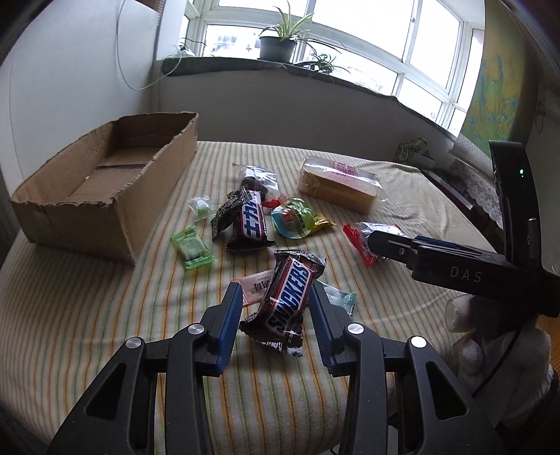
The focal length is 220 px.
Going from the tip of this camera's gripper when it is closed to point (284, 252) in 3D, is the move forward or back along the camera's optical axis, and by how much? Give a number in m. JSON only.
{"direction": "forward", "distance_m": 0.035}

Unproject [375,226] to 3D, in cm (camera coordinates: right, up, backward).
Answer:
(9.8, 0.5, -19.5)

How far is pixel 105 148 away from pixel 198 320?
327 millimetres

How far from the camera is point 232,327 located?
0.295 feet

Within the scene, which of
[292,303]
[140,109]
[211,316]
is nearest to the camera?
[211,316]

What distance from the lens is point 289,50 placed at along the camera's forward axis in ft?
1.997

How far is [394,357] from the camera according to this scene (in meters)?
0.060

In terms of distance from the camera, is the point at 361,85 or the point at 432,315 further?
the point at 361,85

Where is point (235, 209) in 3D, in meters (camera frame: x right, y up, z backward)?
(-0.034, 0.020, -0.182)

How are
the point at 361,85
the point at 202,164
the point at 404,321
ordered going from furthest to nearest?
the point at 361,85 → the point at 202,164 → the point at 404,321

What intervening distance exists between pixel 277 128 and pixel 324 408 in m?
0.824

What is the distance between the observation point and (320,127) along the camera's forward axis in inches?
30.36

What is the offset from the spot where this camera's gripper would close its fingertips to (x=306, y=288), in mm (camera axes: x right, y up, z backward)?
(21, -3, -9)

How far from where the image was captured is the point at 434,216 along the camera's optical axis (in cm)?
31.9

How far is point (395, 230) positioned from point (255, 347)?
0.171 metres

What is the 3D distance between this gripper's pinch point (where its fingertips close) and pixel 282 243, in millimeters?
72

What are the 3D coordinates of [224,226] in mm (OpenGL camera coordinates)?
(-44, 5, -184)

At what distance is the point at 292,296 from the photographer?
0.133 m

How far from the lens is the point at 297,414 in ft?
0.297

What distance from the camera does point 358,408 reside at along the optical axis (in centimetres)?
4.0

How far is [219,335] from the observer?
0.075 m

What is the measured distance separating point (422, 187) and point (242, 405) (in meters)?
0.512

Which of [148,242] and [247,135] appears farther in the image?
[247,135]

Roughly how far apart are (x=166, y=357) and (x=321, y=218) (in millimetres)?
197

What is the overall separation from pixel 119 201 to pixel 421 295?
0.880ft

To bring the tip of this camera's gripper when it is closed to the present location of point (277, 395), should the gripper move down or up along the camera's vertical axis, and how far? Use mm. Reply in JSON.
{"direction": "down", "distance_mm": 60}
